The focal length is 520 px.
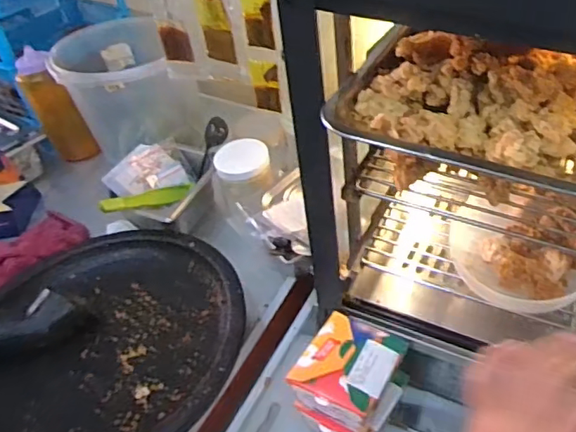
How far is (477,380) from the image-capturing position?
347mm

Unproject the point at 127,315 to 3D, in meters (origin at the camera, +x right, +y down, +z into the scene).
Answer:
(-0.214, 0.134, 0.824)

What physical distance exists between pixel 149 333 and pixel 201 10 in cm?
49.1

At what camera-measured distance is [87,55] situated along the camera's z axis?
1.094m

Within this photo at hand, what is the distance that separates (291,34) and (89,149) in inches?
34.98

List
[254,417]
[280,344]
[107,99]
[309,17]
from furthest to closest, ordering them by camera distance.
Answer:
[107,99] > [280,344] > [254,417] > [309,17]

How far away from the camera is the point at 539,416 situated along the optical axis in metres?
0.303

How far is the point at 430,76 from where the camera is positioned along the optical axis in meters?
0.460

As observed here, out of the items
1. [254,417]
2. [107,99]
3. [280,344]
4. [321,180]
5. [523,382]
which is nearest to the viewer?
[523,382]

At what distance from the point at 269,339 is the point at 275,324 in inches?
0.94

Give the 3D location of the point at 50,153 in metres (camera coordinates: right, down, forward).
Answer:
(-0.464, -0.137, 1.179)

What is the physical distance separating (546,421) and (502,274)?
1.028ft

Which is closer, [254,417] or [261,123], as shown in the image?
[254,417]

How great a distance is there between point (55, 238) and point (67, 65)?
327 millimetres

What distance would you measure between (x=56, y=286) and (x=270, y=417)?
35.1 cm

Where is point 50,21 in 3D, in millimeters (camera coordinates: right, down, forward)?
(-507, -436, 1241)

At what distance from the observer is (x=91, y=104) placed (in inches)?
41.01

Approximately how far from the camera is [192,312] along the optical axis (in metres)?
0.824

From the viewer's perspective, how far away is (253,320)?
33.55 inches

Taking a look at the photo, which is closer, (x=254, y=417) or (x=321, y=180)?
(x=321, y=180)

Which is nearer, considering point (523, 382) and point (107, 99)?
point (523, 382)

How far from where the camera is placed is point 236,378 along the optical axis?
780 millimetres

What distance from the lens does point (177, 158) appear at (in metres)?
0.990
